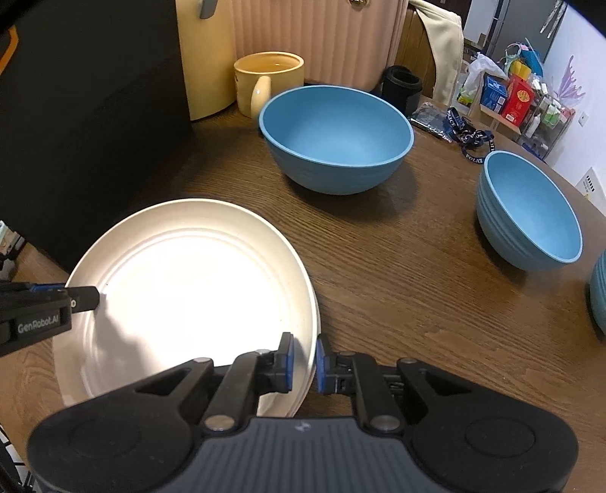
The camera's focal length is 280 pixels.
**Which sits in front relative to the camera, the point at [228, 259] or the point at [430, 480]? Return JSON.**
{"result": "point at [430, 480]"}

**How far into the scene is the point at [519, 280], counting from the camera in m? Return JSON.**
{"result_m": 0.249}

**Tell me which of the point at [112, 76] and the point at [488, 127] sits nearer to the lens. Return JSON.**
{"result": "point at [112, 76]"}

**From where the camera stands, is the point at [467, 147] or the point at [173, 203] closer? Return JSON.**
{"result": "point at [173, 203]"}

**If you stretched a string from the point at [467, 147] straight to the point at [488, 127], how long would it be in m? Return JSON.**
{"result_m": 0.139}

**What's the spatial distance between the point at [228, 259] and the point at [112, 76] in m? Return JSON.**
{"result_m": 0.216}

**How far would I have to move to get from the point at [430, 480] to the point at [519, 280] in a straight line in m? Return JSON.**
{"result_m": 0.307}

